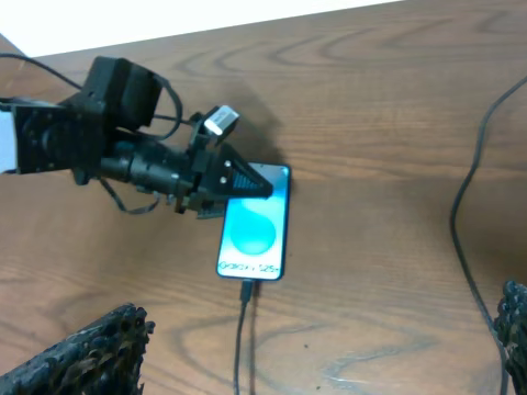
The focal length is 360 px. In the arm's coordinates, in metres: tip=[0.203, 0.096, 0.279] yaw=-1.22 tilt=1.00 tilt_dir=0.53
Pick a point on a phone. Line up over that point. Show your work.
Phone: at (254, 230)
Where the gripper would land: (393, 388)
Gap right in the picture ≈ -0.151 m
Gap up in the picture ≈ 0.176 m
Picture right, in the arm's axes = (cos(yaw), sin(yaw)) = (cos(-1.22), sin(-1.22)) = (0.344, -0.939)
Picture up, in the arm's axes = (-sin(yaw), cos(yaw)) = (0.939, 0.344)
Move = gap right × picture right + gap up × picture up = -0.151 × (0.344, -0.939) + 0.176 × (0.939, 0.344) = (0.113, 0.202) m
New position = tip + move = (0.203, 0.096) + (0.113, 0.202) = (0.316, 0.298) m
Length of the move = √(0.113² + 0.202²) = 0.231 m
Lined up to begin with (within 0.02 m)? 0.231 ≥ 0.02, so no
